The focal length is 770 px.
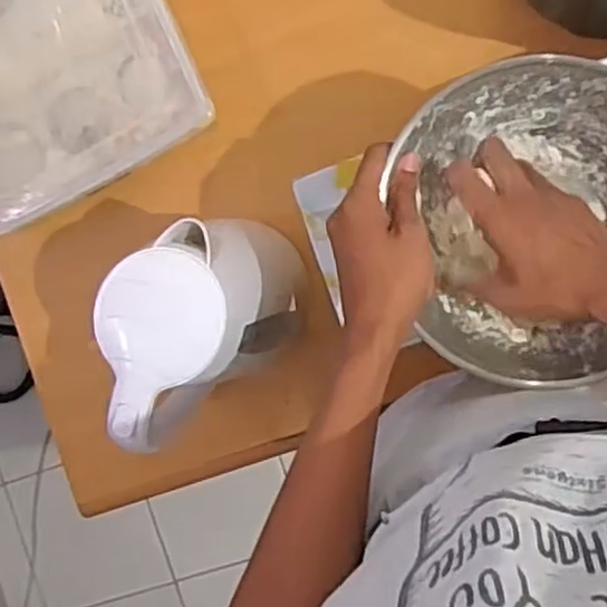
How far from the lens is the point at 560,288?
480mm

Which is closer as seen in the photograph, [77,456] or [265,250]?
[265,250]

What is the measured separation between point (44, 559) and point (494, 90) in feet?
5.020

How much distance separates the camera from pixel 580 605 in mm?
312

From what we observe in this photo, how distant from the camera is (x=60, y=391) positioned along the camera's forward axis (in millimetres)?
818

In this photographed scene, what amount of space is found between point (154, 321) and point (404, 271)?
19.9 centimetres

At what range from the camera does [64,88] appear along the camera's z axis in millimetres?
744

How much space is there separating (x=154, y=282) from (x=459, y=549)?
31.6 centimetres

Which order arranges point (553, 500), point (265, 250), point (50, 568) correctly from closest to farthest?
1. point (553, 500)
2. point (265, 250)
3. point (50, 568)

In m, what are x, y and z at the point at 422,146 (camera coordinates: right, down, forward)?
(0.086, -0.114, 0.546)

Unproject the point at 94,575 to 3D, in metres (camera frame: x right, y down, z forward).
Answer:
(-0.455, 0.588, 1.759)

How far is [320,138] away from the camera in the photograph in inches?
30.17

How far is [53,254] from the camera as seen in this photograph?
0.792 meters

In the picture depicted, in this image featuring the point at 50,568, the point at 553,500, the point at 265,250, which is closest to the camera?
the point at 553,500

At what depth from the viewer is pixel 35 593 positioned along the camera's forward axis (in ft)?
5.598

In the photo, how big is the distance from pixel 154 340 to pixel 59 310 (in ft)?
0.859

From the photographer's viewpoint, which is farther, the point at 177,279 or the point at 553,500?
the point at 177,279

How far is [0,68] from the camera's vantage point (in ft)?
2.426

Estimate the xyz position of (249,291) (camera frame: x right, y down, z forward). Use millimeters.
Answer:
(-42, -11, 609)

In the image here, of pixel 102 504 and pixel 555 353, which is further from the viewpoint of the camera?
pixel 102 504

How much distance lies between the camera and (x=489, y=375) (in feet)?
1.758

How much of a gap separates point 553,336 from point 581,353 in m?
0.029

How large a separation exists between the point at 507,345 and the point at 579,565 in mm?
245
